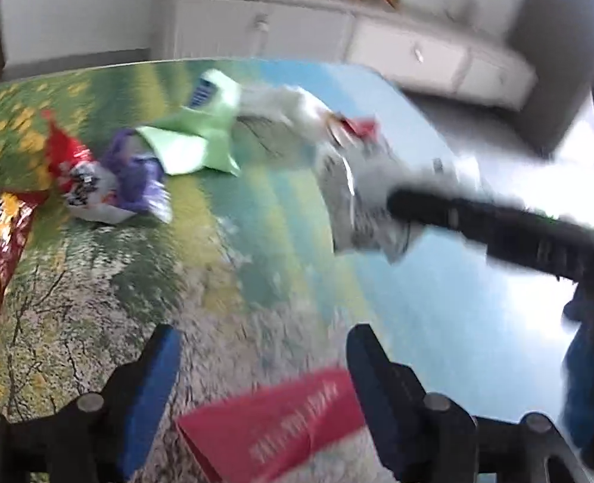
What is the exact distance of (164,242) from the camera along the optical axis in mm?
205

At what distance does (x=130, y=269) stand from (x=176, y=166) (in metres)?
0.07

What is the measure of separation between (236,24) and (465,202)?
103.7 centimetres

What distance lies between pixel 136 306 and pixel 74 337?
0.124 feet

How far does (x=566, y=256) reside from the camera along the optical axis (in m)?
0.10

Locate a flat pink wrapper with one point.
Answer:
[278,427]

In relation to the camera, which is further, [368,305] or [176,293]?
[368,305]

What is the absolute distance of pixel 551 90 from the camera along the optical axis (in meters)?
1.46

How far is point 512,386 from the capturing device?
0.20 m

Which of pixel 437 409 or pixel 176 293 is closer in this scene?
pixel 437 409

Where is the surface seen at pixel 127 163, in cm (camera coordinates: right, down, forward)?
(-9.9, -4.6, 19.6)

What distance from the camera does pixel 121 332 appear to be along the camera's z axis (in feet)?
0.54

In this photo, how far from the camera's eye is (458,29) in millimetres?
1311

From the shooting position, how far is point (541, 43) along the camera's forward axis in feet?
4.67

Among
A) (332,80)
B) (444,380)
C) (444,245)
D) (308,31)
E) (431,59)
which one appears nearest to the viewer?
(444,380)

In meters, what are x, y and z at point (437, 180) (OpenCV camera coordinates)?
(0.076, -0.032, 0.186)

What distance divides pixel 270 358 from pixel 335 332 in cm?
4.0

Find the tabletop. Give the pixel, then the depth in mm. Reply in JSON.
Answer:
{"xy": [245, 263], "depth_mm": 210}

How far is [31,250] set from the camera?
0.580 feet
